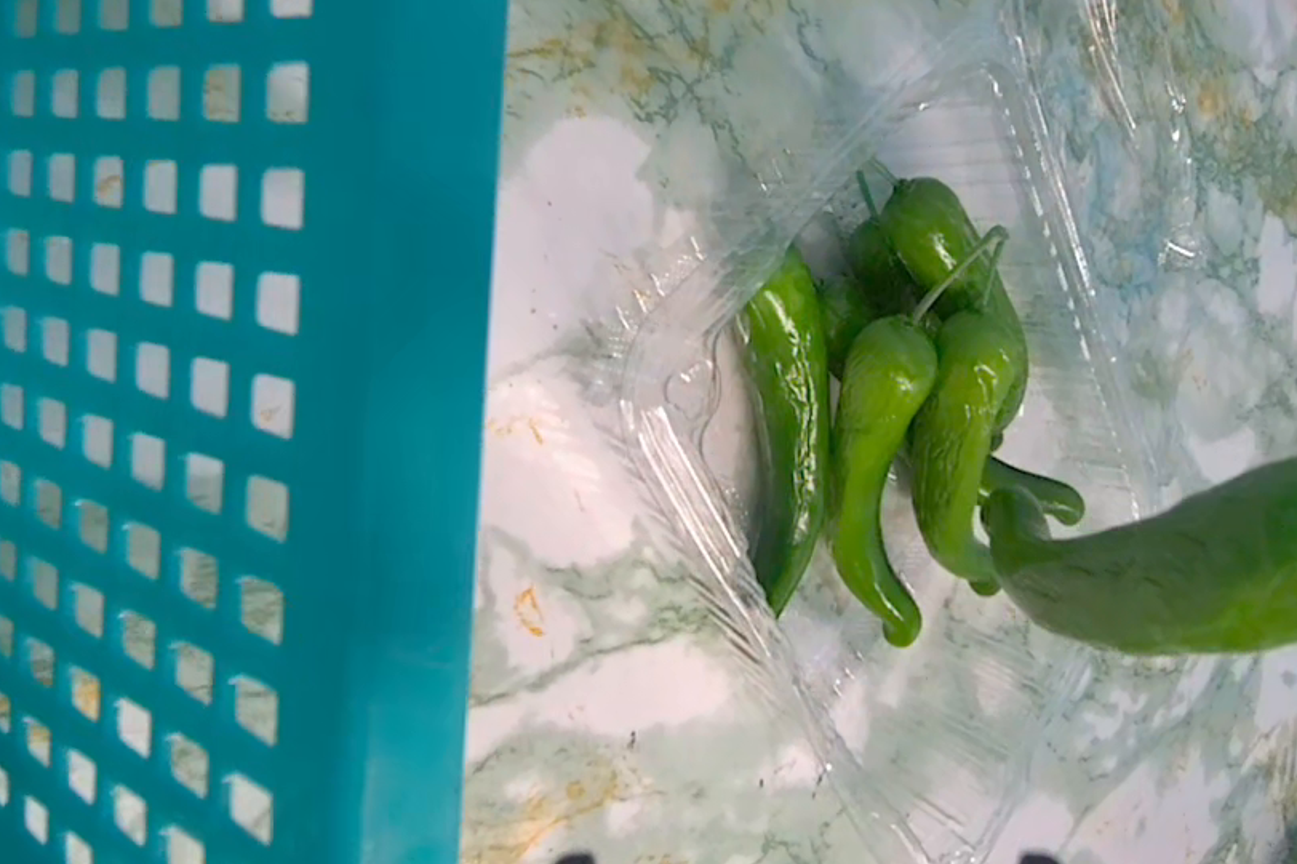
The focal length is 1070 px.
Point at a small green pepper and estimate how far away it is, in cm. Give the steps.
Position in the image: (888, 375)
Edge pixels: (872, 610), (891, 316)
Size in the image = √((891 − 872)² + (610 − 316)²) = 295 px
True size ≈ 8.1 cm
Distance = focal length × true size / size in the image = 1070 × 8.1 / 295 = 29.4 cm
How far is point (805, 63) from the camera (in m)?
0.292
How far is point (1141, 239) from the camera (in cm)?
41.8
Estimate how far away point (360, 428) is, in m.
0.112
